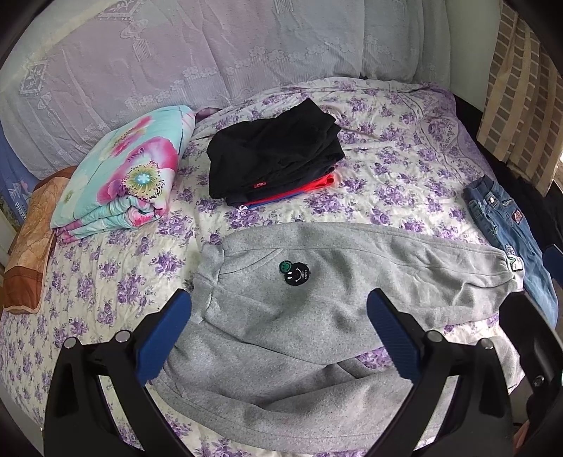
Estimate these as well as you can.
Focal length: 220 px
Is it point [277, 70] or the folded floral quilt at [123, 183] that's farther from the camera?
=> Point [277, 70]
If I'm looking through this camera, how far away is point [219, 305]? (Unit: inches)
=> ~11.6 inches
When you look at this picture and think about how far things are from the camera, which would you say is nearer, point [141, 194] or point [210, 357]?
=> Point [210, 357]
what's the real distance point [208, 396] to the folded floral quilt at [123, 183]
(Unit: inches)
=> ~16.1 inches
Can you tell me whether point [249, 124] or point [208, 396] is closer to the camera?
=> Point [208, 396]
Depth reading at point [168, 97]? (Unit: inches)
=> ~21.7 inches
